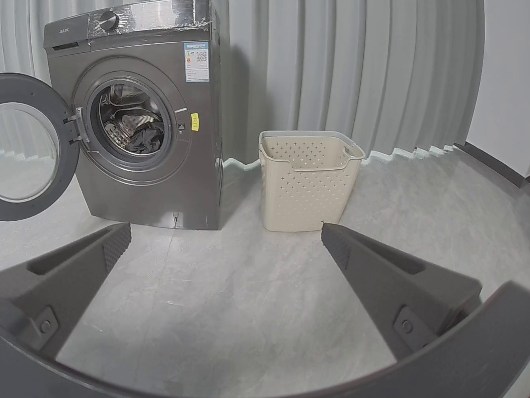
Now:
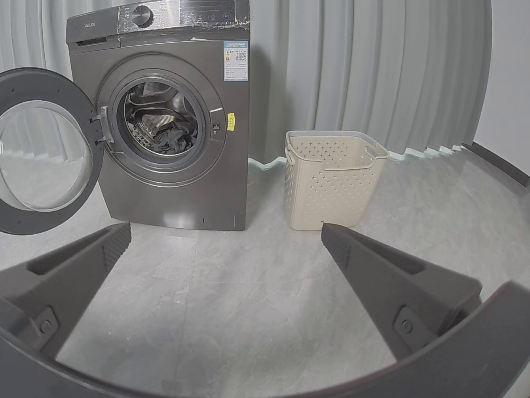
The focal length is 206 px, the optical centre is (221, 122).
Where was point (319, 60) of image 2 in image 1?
[299, 59]
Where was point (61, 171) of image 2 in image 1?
[48, 170]
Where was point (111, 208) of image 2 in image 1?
[90, 205]
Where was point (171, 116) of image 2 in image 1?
[150, 117]
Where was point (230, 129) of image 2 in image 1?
[194, 129]
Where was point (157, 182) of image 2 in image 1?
[130, 180]
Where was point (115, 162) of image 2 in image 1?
[91, 161]
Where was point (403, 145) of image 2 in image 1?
[391, 145]
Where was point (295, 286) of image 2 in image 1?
[263, 287]
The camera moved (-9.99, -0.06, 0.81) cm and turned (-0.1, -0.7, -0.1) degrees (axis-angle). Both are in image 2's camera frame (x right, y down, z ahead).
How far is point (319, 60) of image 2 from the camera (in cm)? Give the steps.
Match in image 1: (299, 59)
Lens distortion: too large to triangulate
Depth ≈ 105.4 cm
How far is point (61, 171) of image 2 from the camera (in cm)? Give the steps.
Match in image 1: (48, 170)
Lens distortion: too large to triangulate
Depth ≈ 118.0 cm
